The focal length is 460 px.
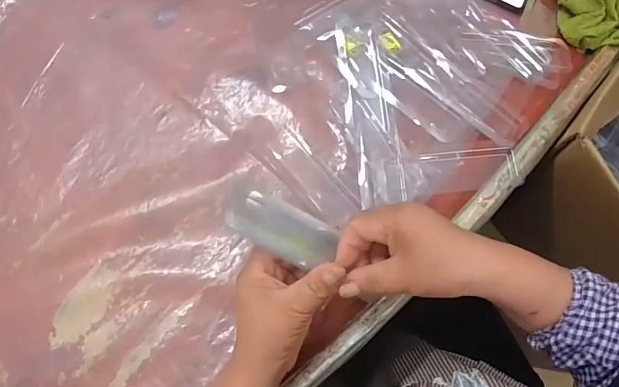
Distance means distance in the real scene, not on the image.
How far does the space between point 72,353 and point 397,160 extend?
0.384 m

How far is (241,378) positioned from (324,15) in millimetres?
380

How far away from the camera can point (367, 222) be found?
1.077ft

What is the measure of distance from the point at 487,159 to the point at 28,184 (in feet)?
1.673

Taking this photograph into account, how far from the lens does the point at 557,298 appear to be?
0.964 feet

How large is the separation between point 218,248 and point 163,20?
0.985ft

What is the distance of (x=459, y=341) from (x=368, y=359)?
79.1cm

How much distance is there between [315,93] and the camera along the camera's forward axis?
0.468m

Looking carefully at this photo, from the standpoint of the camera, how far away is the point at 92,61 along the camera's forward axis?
0.521 meters

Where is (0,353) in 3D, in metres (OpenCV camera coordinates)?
(-0.353, 0.176, 0.420)

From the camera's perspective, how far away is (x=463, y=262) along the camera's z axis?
300 mm

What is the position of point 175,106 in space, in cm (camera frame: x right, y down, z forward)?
(-14.5, -9.7, 48.4)

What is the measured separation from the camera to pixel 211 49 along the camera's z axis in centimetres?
50.5

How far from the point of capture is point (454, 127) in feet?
1.439

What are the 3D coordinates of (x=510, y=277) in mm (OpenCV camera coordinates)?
(139, 55, 294)

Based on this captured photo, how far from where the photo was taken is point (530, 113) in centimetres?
43.3

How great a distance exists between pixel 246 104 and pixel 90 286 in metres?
0.251

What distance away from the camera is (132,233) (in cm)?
44.8
